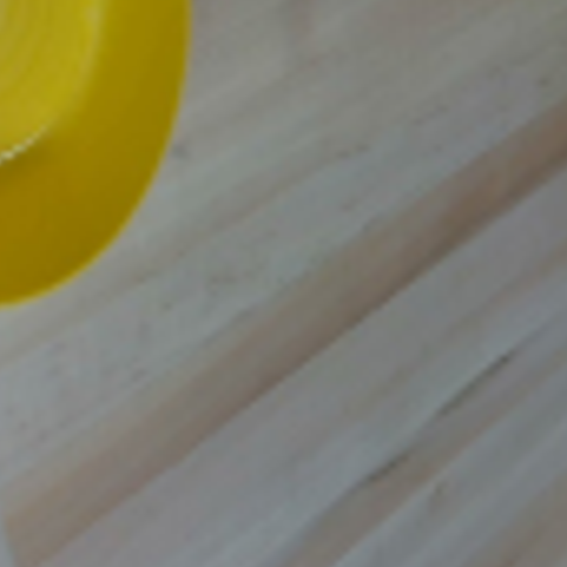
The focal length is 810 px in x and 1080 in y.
estimated depth of the surface at (x=451, y=484) = 49.3 cm
depth order the surface at (x=339, y=273) vs the yellow bowl near (x=16, y=75) - farther = the surface at (x=339, y=273)
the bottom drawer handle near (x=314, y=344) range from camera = not visible
